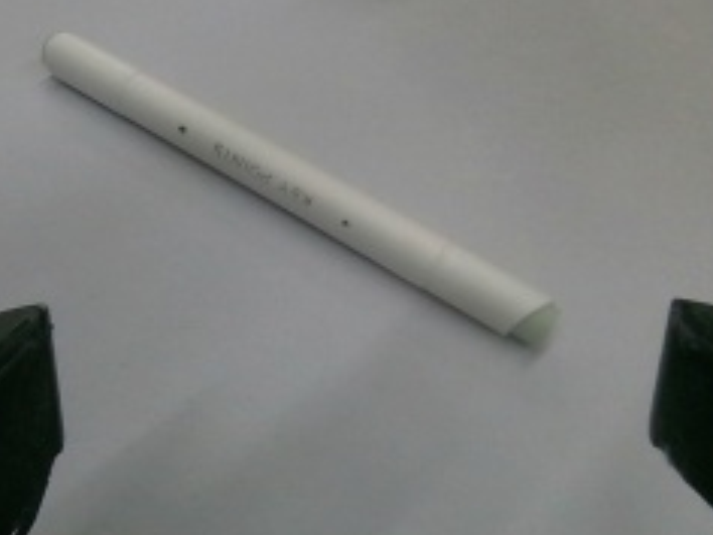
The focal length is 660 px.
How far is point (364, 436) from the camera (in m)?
0.133
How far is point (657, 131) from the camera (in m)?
0.199
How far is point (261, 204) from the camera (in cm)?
16.4
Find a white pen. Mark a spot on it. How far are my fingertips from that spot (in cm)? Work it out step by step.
Where the fingertips would meet: at (343, 334), depth ≈ 11.4 cm
White pen: at (297, 185), depth ≈ 15.5 cm
Ahead = object depth − fingertip depth = 15.5 − 11.4 = 4.1 cm
Right of the fingertips ≈ -0.7 cm
Down from the fingertips ≈ -3.2 cm
Total distance = √(ahead² + right² + down²) = √(4.1² + (-0.7)² + (-3.2)²) = 5.2 cm
